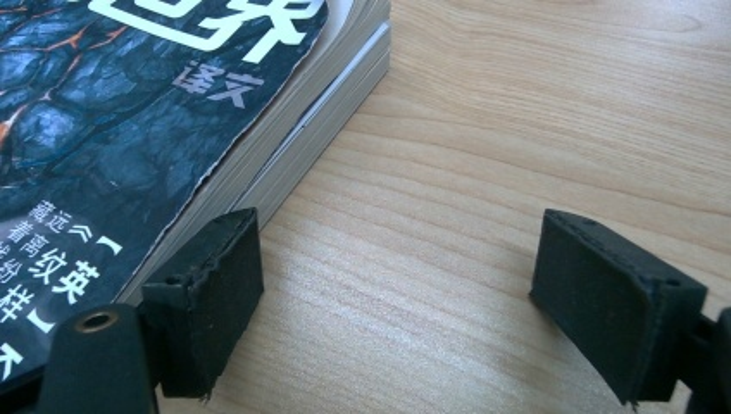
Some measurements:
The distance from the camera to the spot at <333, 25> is 10.6cm.
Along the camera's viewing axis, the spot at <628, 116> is 13.2cm out.
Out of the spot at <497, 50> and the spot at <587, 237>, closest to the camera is the spot at <587, 237>.
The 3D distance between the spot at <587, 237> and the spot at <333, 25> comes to 8.5cm.
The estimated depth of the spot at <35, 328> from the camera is 7.0cm.
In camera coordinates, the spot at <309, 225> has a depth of 11.3cm.
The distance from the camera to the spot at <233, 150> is 8.8cm.
